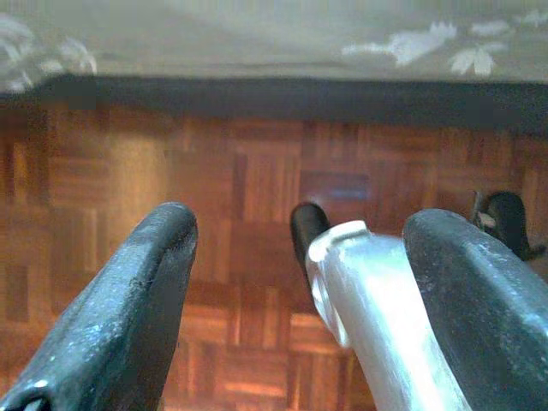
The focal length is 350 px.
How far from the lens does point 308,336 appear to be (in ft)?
2.258

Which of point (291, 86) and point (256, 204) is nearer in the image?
point (291, 86)

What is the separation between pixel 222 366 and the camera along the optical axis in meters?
0.711

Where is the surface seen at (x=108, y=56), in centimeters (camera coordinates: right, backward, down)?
(-17.5, -36.2, -15.6)

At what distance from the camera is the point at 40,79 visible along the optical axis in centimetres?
41.4

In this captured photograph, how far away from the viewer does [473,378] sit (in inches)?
2.79

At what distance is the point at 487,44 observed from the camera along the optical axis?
0.309 metres

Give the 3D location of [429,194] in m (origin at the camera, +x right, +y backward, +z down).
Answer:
(0.293, -0.641, -0.018)

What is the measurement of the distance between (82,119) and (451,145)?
71.5 centimetres

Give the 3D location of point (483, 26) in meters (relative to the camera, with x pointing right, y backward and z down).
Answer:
(0.177, -0.285, -0.149)

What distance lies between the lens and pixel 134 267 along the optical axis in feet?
0.218

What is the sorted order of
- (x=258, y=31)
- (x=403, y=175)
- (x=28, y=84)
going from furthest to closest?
1. (x=403, y=175)
2. (x=28, y=84)
3. (x=258, y=31)

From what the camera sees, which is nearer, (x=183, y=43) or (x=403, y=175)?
(x=183, y=43)

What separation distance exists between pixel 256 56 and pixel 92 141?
1.607 ft

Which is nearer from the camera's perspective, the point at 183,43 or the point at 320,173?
the point at 183,43

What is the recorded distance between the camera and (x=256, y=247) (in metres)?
0.682

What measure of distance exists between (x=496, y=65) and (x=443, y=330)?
35.6 cm

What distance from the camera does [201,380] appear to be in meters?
0.719

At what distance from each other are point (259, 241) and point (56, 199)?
42.6 centimetres

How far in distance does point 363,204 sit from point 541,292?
0.604 meters

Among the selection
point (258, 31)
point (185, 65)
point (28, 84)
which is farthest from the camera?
point (28, 84)

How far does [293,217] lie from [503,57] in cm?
41.8

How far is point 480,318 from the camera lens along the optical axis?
67 millimetres
